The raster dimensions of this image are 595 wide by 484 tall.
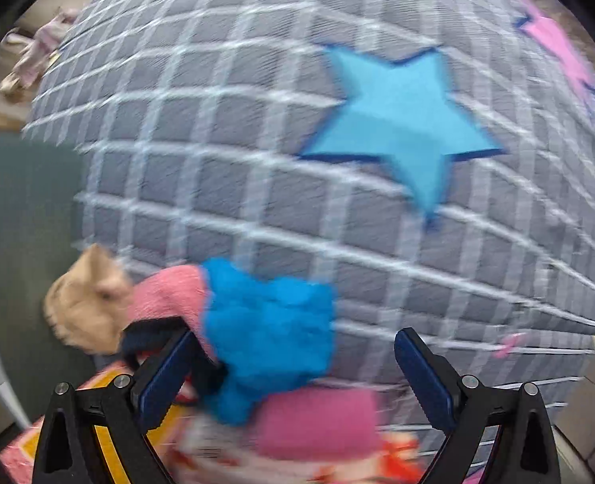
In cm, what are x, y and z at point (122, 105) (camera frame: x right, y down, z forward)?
(-13.0, -10.6, 12.9)

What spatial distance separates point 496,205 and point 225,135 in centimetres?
17.3

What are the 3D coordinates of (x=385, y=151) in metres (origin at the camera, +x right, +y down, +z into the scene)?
(0.048, -0.050, 0.123)

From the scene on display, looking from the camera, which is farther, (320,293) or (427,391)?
(320,293)

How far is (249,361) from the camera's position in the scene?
0.101 meters

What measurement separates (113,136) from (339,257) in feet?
0.590

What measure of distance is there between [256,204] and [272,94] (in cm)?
6.7

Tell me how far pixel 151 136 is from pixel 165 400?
150 mm

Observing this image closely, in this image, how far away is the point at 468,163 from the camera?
11.8 cm

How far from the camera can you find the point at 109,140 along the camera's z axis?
13.1cm

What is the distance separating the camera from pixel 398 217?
0.125 metres

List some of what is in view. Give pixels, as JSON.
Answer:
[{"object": "pink-and-blue sock", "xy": [262, 317]}]

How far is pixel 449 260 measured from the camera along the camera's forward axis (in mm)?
124

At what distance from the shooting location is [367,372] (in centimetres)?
13.4

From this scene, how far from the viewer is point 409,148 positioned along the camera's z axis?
0.121m

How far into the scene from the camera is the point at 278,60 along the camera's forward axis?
4.77 inches

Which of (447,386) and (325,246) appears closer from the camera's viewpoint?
(447,386)

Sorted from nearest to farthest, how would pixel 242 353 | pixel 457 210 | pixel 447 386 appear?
1. pixel 447 386
2. pixel 242 353
3. pixel 457 210
